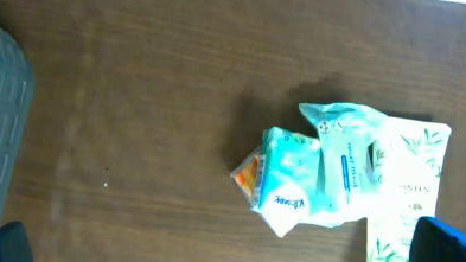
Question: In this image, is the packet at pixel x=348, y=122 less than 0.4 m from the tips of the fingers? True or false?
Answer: True.

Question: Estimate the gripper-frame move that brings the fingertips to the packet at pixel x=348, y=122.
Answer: Right 0.115 m / down 0.099 m / forward 0.241 m.

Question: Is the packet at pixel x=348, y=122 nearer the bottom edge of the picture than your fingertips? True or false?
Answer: False.

